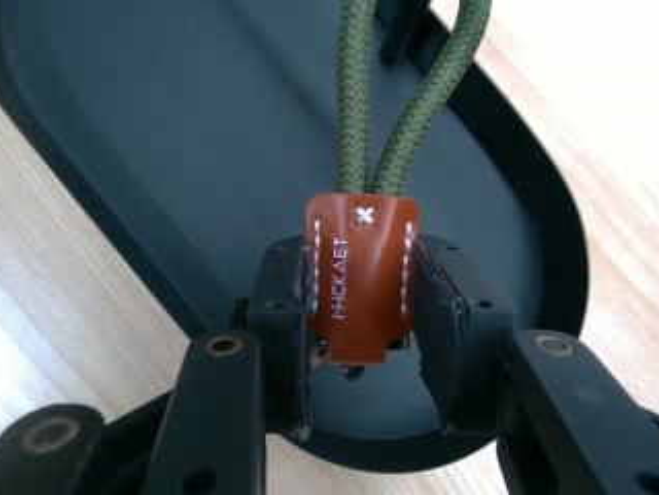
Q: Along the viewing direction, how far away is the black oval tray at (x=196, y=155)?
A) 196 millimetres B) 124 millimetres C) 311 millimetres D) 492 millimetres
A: A) 196 millimetres
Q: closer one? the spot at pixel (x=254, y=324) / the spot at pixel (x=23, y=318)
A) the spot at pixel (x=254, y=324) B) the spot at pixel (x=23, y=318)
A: A) the spot at pixel (x=254, y=324)
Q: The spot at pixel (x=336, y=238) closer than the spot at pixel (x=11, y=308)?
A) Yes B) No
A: A) Yes
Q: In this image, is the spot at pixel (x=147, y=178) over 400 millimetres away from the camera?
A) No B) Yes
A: A) No
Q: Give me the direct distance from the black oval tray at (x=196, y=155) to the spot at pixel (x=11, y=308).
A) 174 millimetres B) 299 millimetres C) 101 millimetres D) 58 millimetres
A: C) 101 millimetres
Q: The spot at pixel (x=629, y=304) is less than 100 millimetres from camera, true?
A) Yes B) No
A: B) No
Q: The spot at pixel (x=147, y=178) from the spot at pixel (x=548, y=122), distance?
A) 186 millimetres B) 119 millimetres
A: A) 186 millimetres
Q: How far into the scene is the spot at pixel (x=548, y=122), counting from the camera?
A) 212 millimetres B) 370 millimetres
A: A) 212 millimetres
